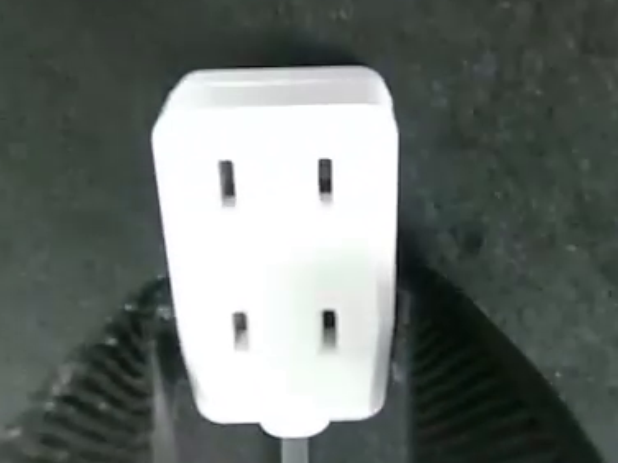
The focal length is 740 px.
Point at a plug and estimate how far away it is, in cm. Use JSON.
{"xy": [273, 156], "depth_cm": 9.6}
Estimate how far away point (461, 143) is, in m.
0.116
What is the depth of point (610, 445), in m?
0.133
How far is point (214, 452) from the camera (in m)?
0.153
